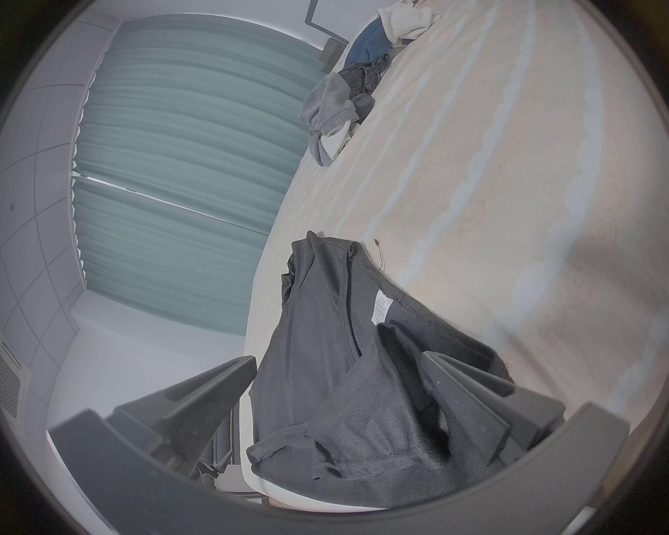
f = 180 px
For the spot at (181, 182) versus the spot at (306, 258), the deeper object is the spot at (181, 182).
The camera sees the spot at (443, 222) at a depth of 12.4 centimeters.
The distance separating the spot at (186, 261) and the spot at (443, 222) is roughly 217.4 centimeters.
The spot at (449, 368) lies at a distance from the spot at (181, 182) of about 193.7 centimeters.
The scene depth at the spot at (317, 180) is 47.9 centimeters.
Depth-wise, of the spot at (186, 261) and the spot at (415, 261), the nearer is the spot at (415, 261).
The estimated depth of the spot at (449, 368) from the camera is 6.6 centimeters.
